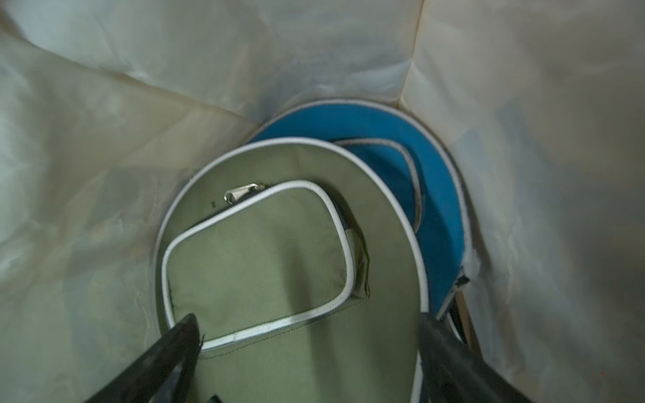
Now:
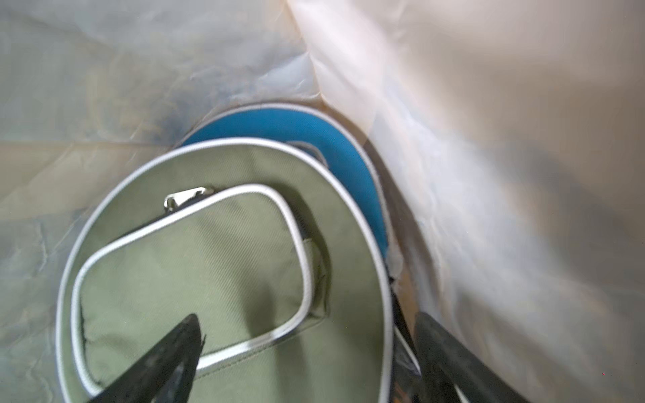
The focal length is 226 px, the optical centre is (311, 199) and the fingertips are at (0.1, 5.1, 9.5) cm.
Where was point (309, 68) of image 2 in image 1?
[403, 75]
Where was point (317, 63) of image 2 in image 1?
[415, 73]
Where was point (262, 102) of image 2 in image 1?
[347, 97]
